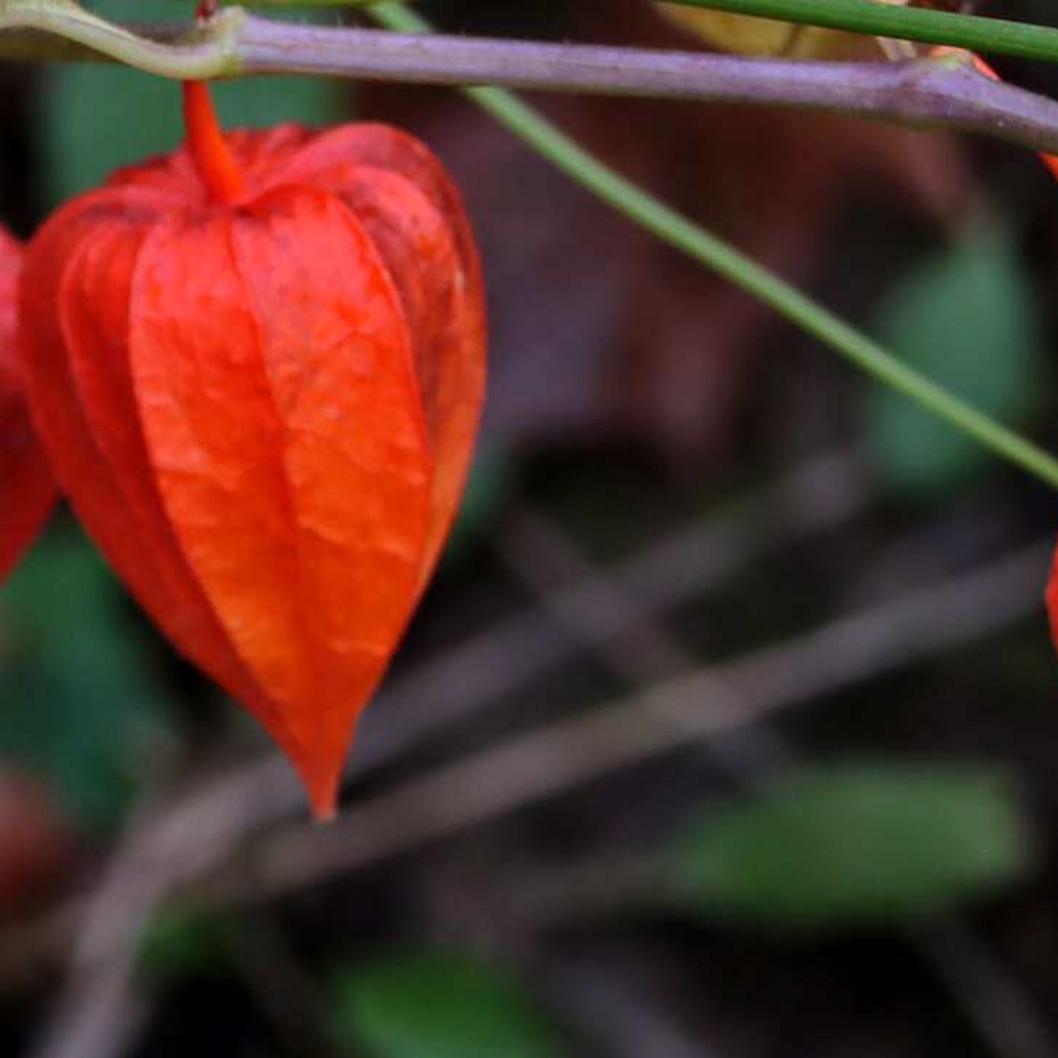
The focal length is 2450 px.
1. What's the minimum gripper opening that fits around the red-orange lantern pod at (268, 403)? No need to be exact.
3 centimeters wide.
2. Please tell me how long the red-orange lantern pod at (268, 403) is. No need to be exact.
It's about 5 centimeters long.
